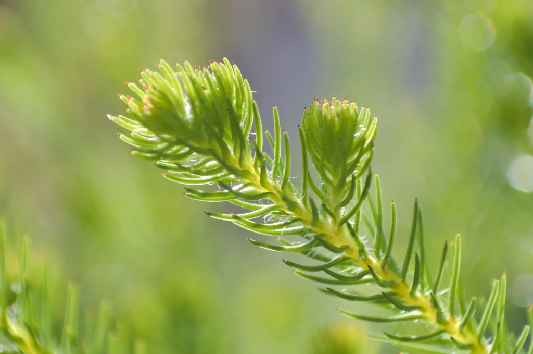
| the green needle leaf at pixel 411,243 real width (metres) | 0.001 |
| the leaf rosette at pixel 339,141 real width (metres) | 0.012 |
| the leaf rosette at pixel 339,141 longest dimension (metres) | 0.017 |
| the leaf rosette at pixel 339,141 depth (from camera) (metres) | 0.113 |
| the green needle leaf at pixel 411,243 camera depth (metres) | 0.119 |
